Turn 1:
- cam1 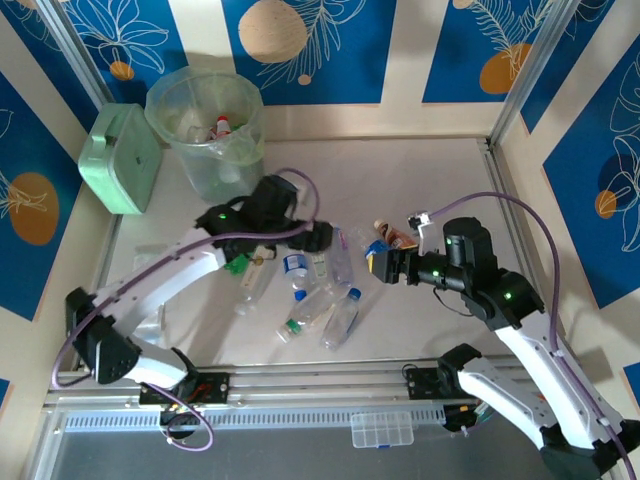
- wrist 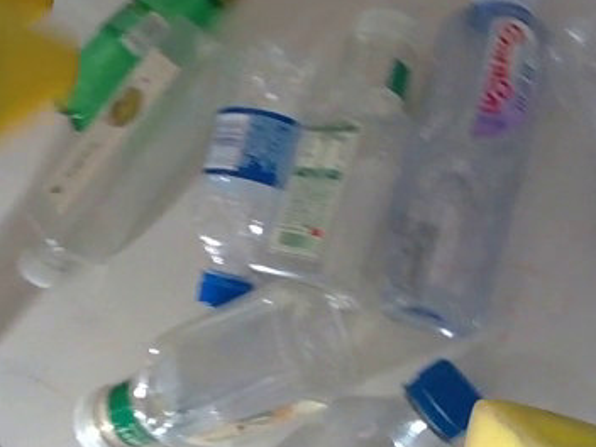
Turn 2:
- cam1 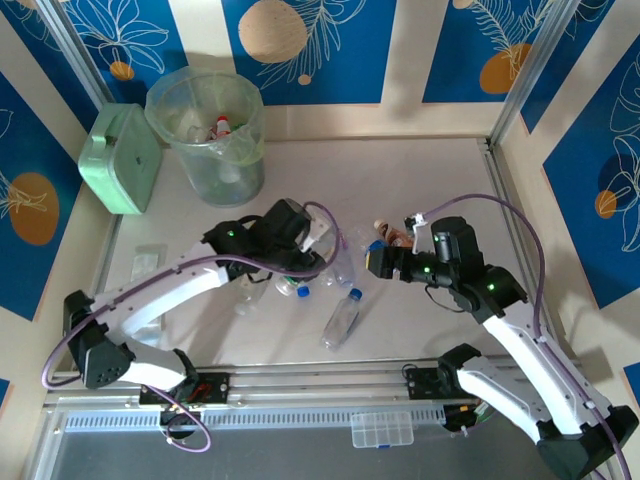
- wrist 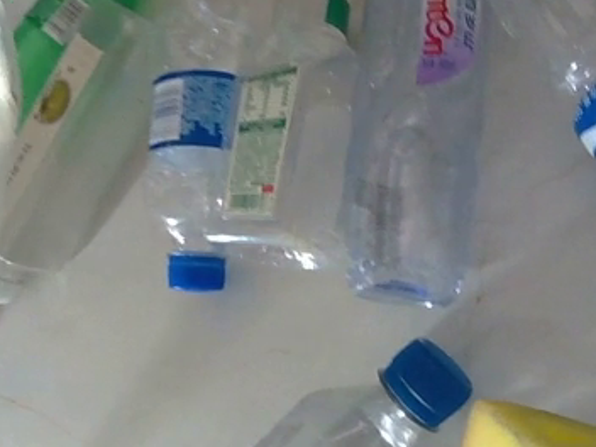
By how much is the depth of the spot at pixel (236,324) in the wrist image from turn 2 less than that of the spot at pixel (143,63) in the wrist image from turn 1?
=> 6.8cm.
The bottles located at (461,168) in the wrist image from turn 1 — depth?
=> 31.7cm.
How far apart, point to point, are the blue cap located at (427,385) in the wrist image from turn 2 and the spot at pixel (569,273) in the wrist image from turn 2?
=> 7.6cm.
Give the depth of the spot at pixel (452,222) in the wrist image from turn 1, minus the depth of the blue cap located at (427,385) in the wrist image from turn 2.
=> 4.7cm.
